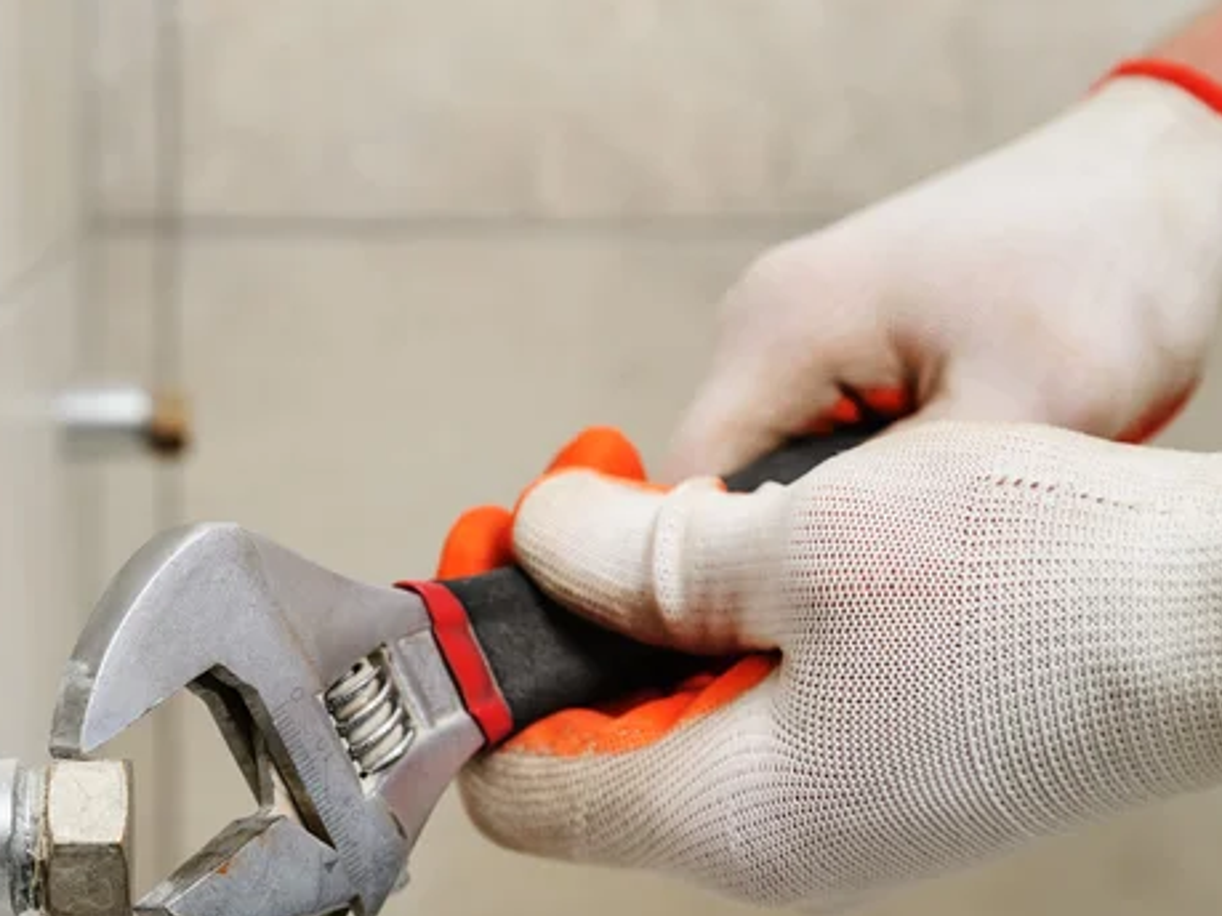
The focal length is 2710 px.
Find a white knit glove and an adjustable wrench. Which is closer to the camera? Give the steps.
White knit glove: at (1007, 286), depth ≈ 59.3 cm
Adjustable wrench: at (339, 704), depth ≈ 49.9 cm
Compare the depths: 49.9 < 59.3
Closer: adjustable wrench
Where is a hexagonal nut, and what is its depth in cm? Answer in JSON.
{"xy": [86, 842], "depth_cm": 43.0}
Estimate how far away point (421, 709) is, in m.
0.525
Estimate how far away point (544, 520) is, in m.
0.554
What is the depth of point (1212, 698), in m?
0.466
